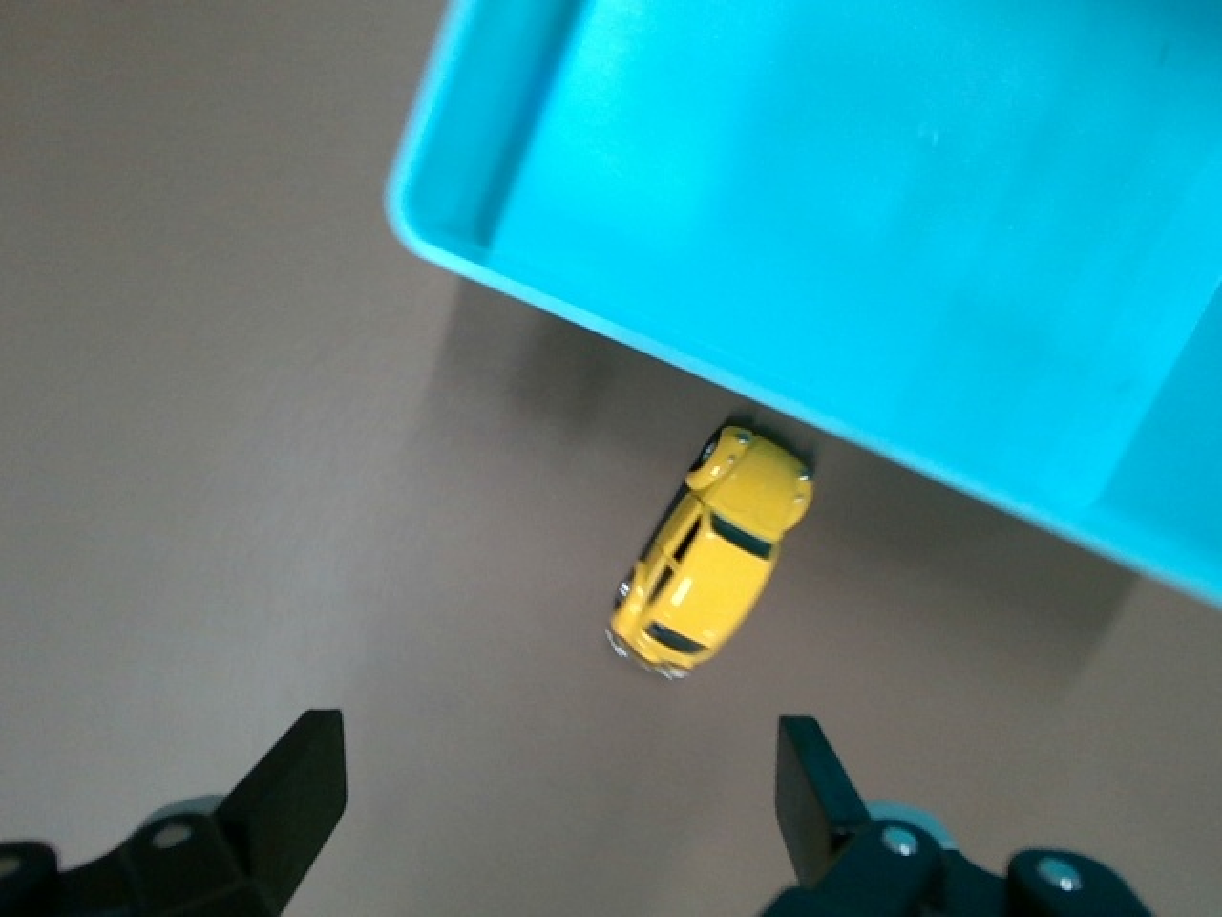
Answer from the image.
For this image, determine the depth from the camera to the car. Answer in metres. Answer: 0.294 metres
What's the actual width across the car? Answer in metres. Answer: 0.050 metres
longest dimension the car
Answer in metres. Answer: 0.112 metres
